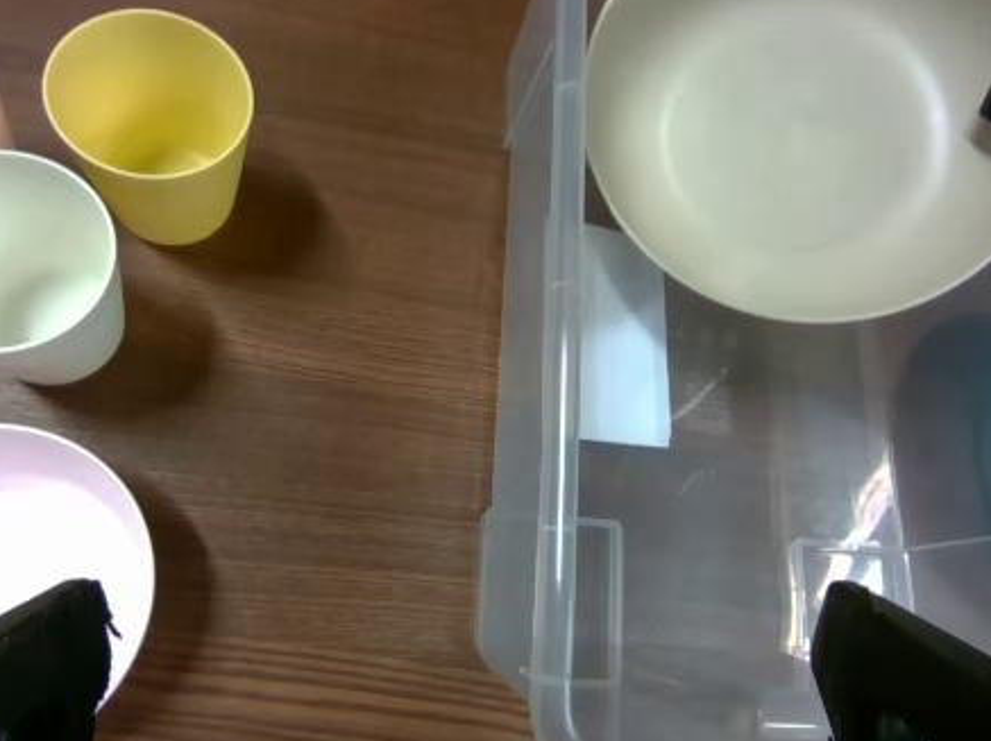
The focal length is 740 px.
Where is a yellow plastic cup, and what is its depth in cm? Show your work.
Location: (144, 80)
Endpoints: (84, 171), (241, 64)
Size in the image = √((241 - 84)² + (171 - 64)²) = 190 px
Real size ≈ 7.6 cm
Depth = focal length × real size / size in the image = 740 × 7.6 / 190 = 29.6 cm
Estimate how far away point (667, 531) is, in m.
0.371
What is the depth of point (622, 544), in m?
0.363
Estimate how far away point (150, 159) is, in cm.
36.0
